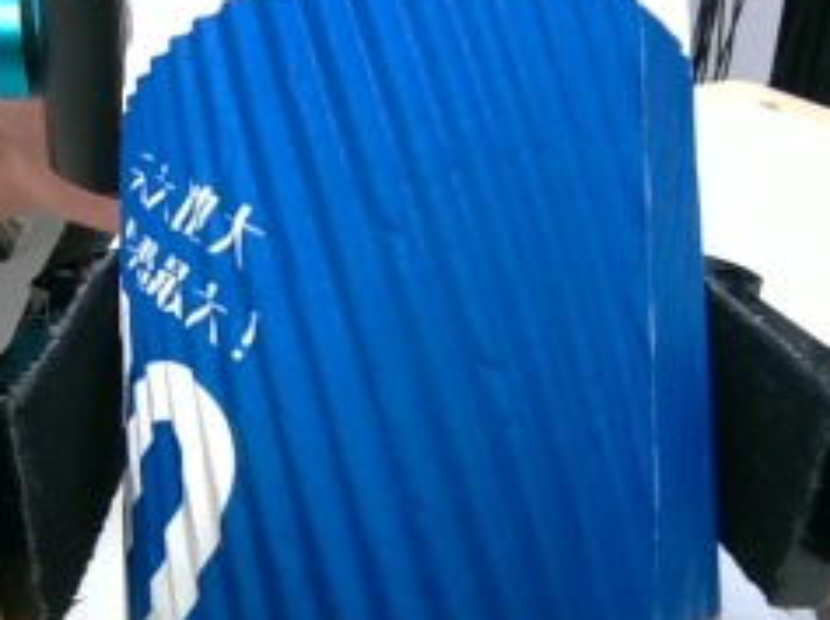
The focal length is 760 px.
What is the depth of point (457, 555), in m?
0.07
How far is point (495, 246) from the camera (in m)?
0.07
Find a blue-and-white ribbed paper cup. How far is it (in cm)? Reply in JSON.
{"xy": [422, 562], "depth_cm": 6.7}
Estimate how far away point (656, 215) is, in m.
0.07
